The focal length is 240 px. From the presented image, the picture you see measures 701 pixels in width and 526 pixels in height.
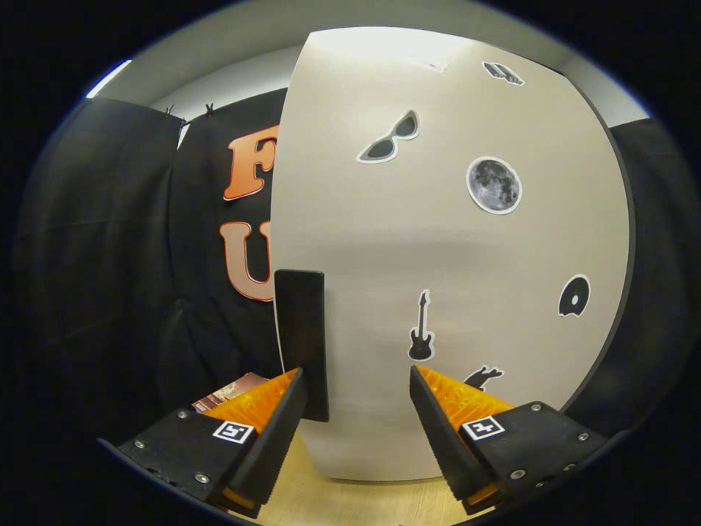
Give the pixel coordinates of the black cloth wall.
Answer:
(104, 256)

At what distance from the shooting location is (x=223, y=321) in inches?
31.48

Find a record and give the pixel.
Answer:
[574,296]

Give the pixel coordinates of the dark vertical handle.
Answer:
(301, 343)

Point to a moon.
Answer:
[493, 185]

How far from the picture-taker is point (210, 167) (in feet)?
2.618

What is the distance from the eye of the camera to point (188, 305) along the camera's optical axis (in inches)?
32.16

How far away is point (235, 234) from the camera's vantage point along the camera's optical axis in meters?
0.770

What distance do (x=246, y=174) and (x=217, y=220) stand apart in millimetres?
221

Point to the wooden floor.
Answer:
[353, 504]

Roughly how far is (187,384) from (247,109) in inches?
55.47

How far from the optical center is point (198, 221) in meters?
0.809

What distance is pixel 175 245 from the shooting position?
82.1 centimetres

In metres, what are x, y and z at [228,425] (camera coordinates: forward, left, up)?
(0.062, 0.049, -0.071)

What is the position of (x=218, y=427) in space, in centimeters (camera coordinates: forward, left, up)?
(5.9, 5.2, -7.1)

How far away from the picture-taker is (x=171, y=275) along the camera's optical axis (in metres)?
0.814

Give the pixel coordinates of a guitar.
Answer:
(421, 326)

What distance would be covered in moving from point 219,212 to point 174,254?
0.310 metres

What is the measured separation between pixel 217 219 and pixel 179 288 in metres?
0.382

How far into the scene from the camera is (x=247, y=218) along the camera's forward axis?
759 mm
